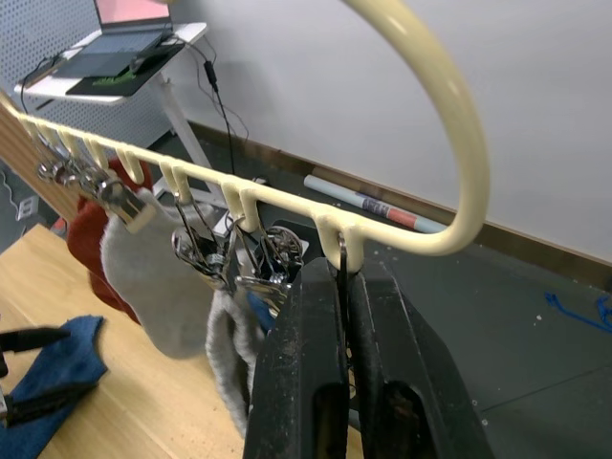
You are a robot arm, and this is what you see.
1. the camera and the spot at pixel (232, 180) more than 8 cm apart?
yes
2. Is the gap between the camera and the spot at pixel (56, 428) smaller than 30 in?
yes
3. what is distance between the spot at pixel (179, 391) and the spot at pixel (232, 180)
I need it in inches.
approx. 13 in
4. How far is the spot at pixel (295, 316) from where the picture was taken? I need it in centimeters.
approx. 7 cm
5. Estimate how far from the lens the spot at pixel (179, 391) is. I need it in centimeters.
approx. 37 cm
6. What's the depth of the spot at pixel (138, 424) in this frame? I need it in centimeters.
approx. 36 cm
